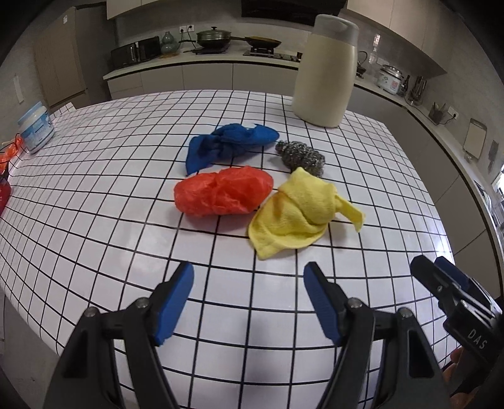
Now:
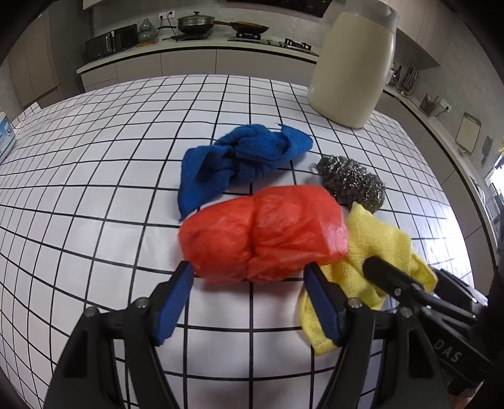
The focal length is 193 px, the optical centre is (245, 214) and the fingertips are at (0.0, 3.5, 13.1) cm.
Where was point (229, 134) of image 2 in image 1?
[219, 129]
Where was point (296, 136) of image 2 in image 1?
[263, 130]
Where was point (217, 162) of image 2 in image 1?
[210, 144]
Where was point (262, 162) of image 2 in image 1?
[235, 143]
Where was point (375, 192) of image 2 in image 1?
[313, 160]
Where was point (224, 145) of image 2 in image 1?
[214, 135]
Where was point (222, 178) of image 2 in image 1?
[213, 154]
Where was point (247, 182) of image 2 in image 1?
[227, 156]
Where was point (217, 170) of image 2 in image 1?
[210, 149]
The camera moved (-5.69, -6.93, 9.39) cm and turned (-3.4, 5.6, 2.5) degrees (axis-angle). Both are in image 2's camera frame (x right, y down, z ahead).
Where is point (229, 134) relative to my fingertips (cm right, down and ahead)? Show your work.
In image 1: (219, 129)
Lens distortion: too large to triangulate
Depth by eye ≈ 15.3 cm
Right of the camera ≈ -1.3 cm
Down from the camera ≈ -6.7 cm
From the fingertips = (right, down, depth) − fingertips = (-1.3, -6.7, 15.3) − (0.0, 3.5, 13.1) = (-1.3, -10.2, 2.2) cm
If I closed now, would that point be between the fingertips? no
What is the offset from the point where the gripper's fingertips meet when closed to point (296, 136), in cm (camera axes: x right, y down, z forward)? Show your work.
In image 1: (263, 130)
Lens distortion: small
Without the rotation = (263, 130) rotated by (3.4, -5.6, -2.5) degrees = (240, 116)
Parallax in x = 240 − 296 = -56 px
Pixels from centre = 240 − 245 = -5 px
Depth = (focal length × move right − pixels from centre × move ahead) / parallax = (193 × (-5.69) − (-5) × 9.39) / (-56) = (-1098.17 − (-46.95)) / (-56) = -1051.22 / (-56) = 18.8 cm
Right of the camera ≈ 5.5 cm
Down from the camera ≈ -8.3 cm
From the fingertips = (right, down, depth) − fingertips = (5.5, -8.3, 18.8) − (0.0, 3.5, 13.1) = (5.5, -11.8, 5.7) cm
If I closed now, would that point be between the fingertips? no
